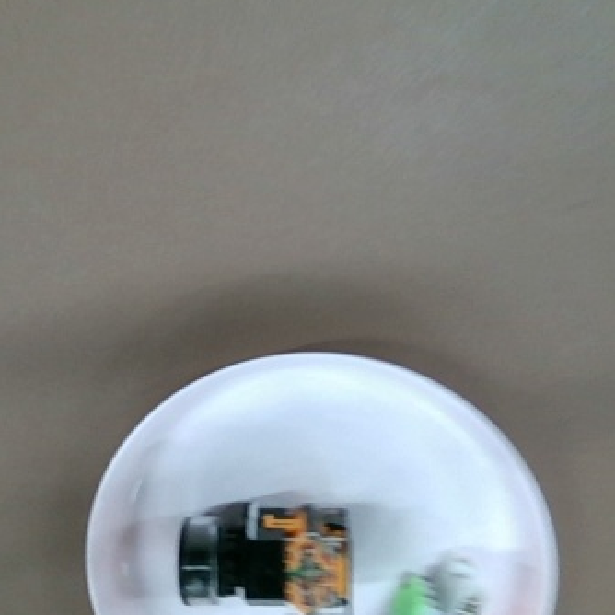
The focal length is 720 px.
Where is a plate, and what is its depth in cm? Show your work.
Location: (356, 433)
Endpoints: (87, 564), (556, 564)
Size in pixels = 556 - 87 = 469 px
Actual size ≈ 18.6 cm
Depth = focal length * actual size / size in pixels = 720 * 18.6 / 469 = 28.6 cm
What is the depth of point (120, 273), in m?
0.278
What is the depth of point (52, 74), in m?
0.262
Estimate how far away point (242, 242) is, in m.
0.271
